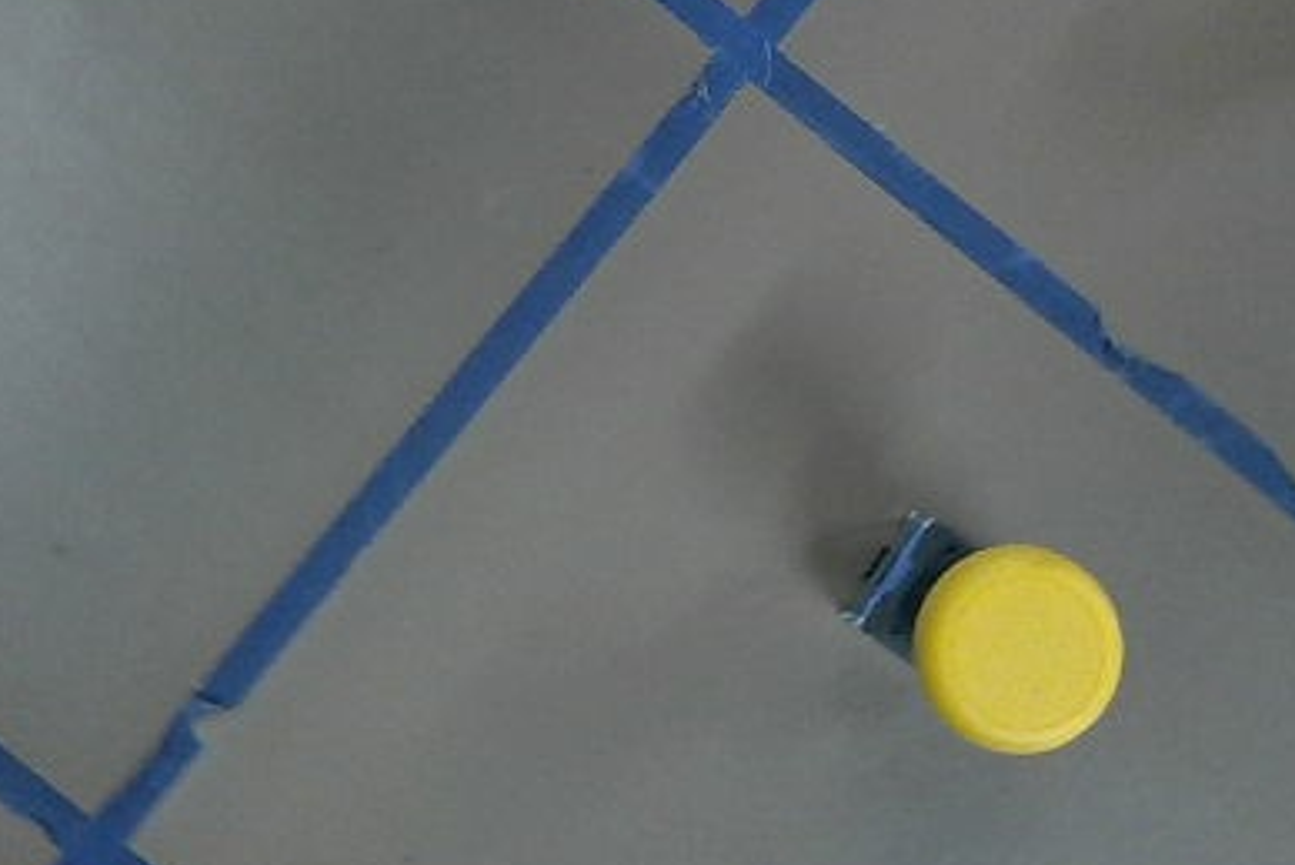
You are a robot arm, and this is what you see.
The cap at (x=1012, y=629) is at a depth of 289 millimetres.
Side to side, the width of the cap at (x=1012, y=629) is about 39 millimetres.
